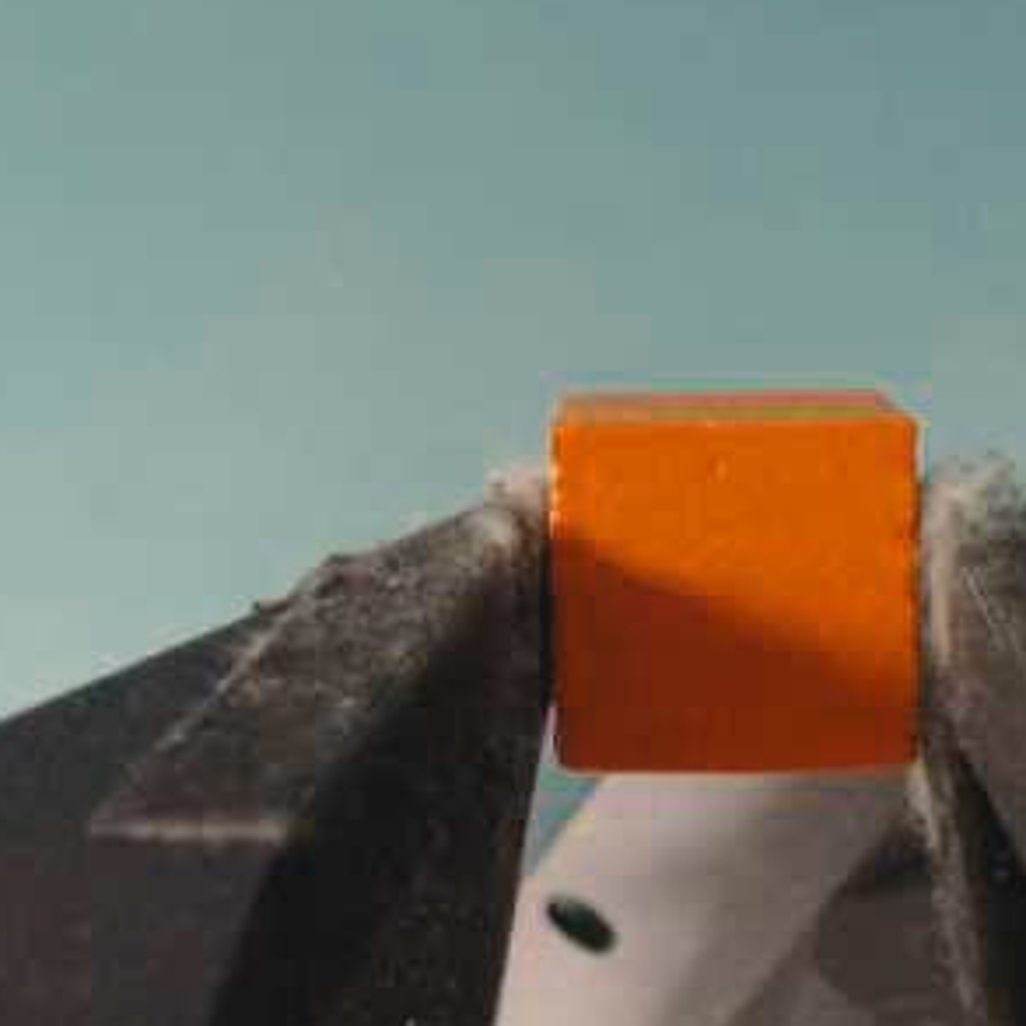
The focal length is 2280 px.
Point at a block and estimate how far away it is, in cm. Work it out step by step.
Pixel: (737, 530)
Endpoints: (555, 581), (915, 581)
Span in the image = 915 - 555 = 360 px
Real span: about 2.2 cm
Depth = focal length * real span / span in the image = 2280 * 2.2 / 360 = 13.9 cm
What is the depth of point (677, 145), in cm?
35.9
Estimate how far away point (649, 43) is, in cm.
35.8
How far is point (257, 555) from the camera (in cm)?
37.3
